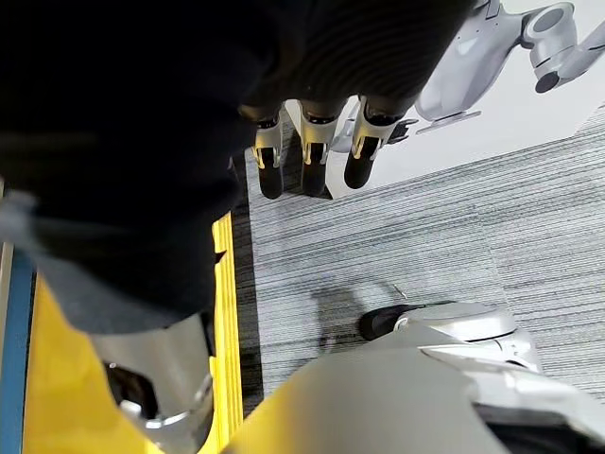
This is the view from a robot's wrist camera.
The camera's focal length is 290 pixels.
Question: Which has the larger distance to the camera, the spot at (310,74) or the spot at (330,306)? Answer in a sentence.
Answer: That's the spot at (330,306).

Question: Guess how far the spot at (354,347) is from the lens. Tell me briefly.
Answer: Roughly 56.4 centimetres.

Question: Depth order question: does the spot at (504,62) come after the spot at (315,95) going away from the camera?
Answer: Yes

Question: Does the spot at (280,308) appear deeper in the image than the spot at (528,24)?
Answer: Yes

